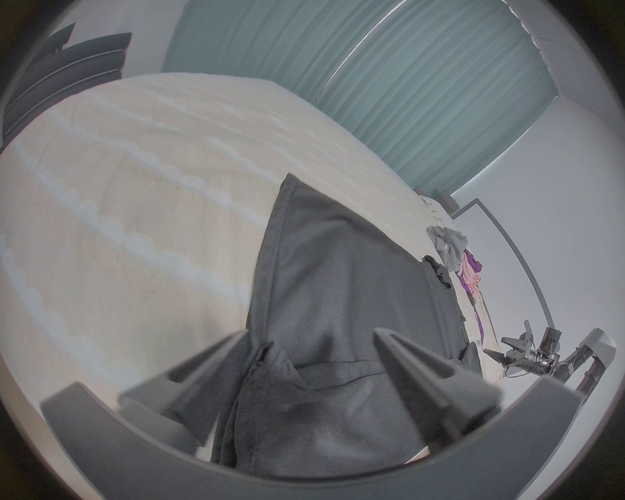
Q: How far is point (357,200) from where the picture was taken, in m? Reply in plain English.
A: The estimated depth of point (357,200) from the camera is 0.327 m.
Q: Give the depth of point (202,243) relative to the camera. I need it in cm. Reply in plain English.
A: Point (202,243) lies at roughly 11.5 cm from the camera.
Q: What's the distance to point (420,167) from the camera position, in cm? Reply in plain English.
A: The depth of point (420,167) is 141.7 cm.
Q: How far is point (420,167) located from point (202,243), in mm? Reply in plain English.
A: The actual distance between point (420,167) and point (202,243) is close to 1938 mm.
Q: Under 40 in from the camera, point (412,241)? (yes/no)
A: Yes
